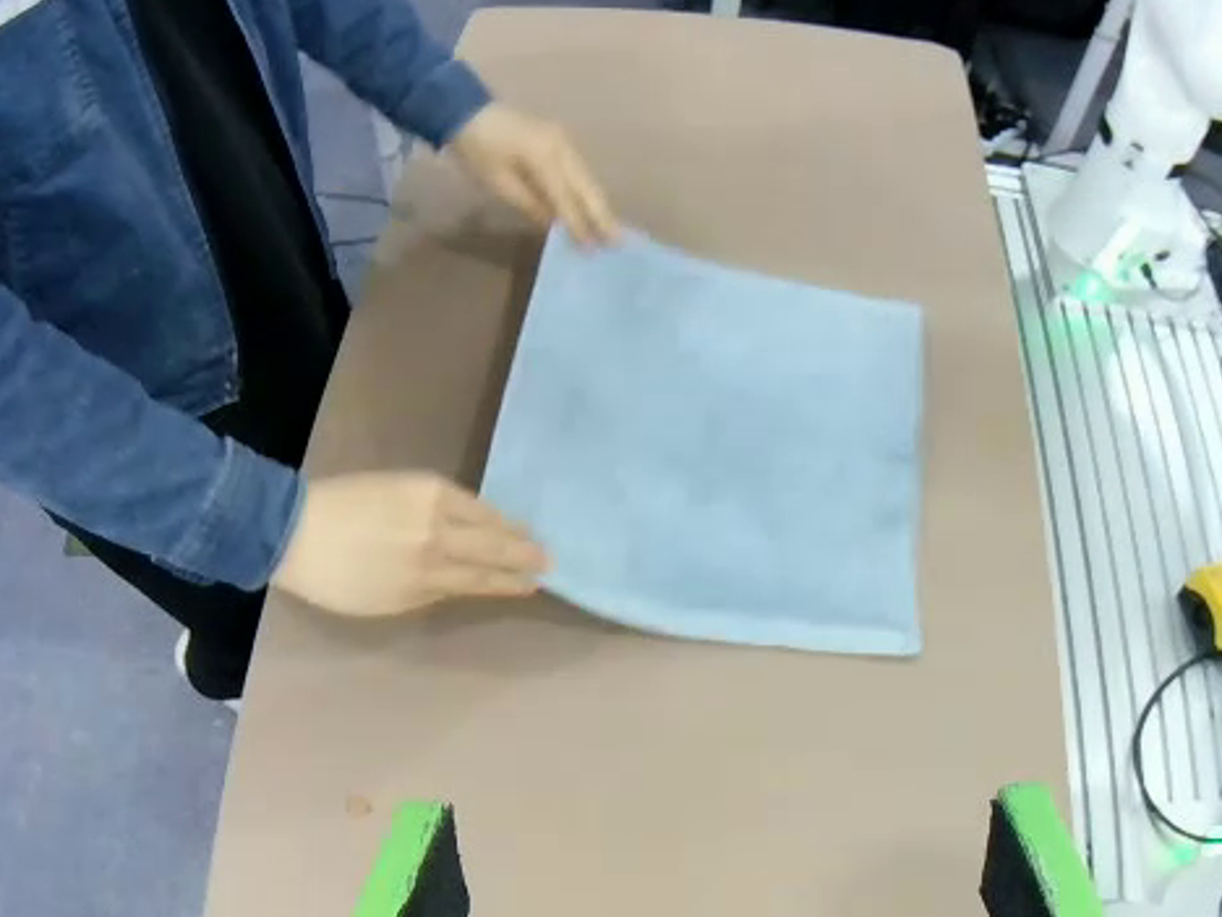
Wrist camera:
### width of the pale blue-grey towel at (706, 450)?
That'd be about 33.1 centimeters.

